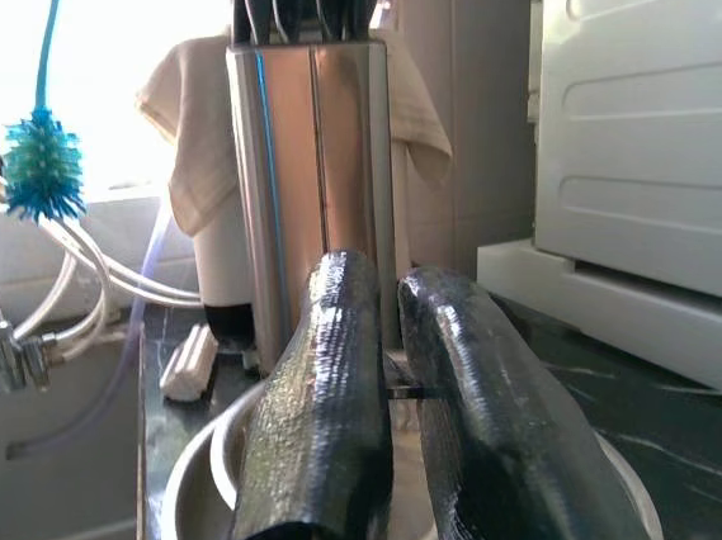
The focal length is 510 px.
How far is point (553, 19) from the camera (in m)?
0.460
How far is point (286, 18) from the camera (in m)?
0.345
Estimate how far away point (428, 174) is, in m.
0.504
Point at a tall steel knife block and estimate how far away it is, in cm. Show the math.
Pixel: (311, 102)
Edge pixels: (243, 210), (391, 198)
Span in the image = √((391 - 243)² + (210 - 198)²) = 148 px
Real span ≈ 10.7 cm
Distance from the camera = focal length · real span / span in the image = 510 · 10.7 / 148 = 36.9 cm
